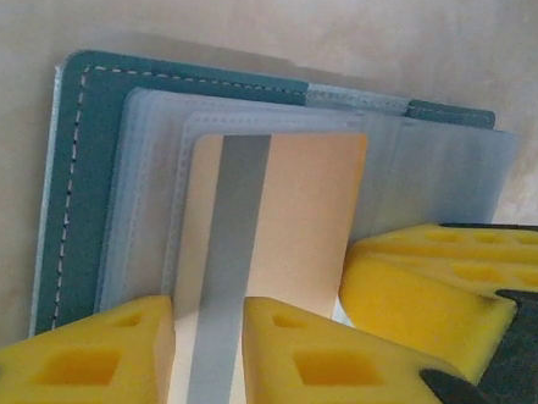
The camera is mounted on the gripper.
The flat orange card near x=308, y=215 lies roughly 3.5 cm from the fingertips.
